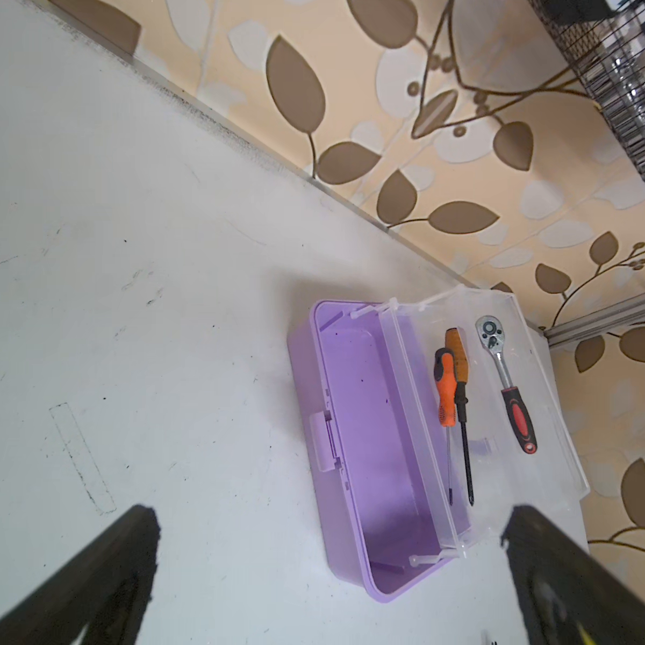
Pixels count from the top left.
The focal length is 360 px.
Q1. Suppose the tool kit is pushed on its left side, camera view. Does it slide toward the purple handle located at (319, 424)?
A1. no

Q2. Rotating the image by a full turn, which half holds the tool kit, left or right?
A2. right

